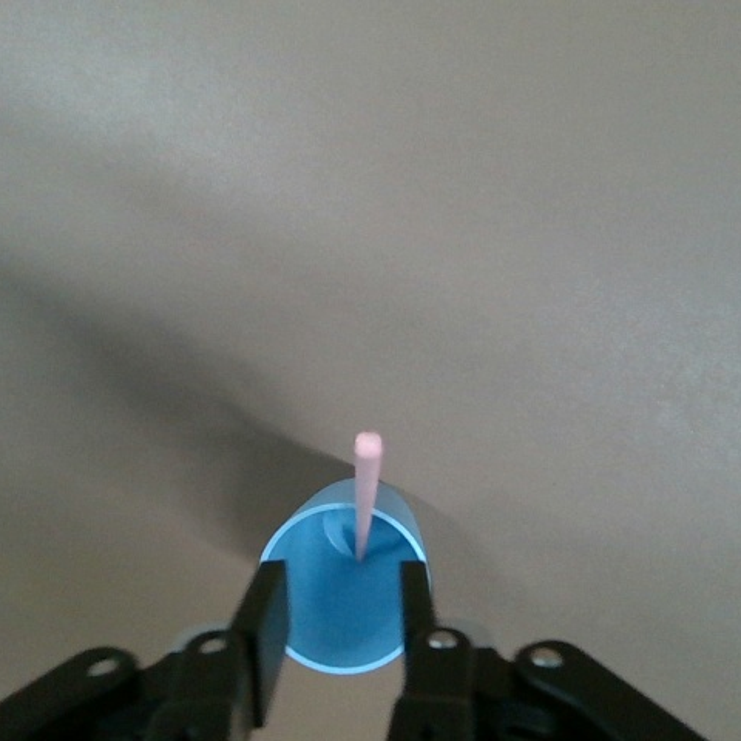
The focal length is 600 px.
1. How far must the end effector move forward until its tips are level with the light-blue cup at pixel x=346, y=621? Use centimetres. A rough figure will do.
14 centimeters.
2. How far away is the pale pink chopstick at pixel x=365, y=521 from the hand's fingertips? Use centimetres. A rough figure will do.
15 centimeters.
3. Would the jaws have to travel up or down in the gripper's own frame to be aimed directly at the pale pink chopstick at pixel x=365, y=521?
Down.
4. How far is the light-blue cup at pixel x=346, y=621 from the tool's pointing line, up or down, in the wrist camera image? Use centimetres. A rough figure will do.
Down 9 centimeters.
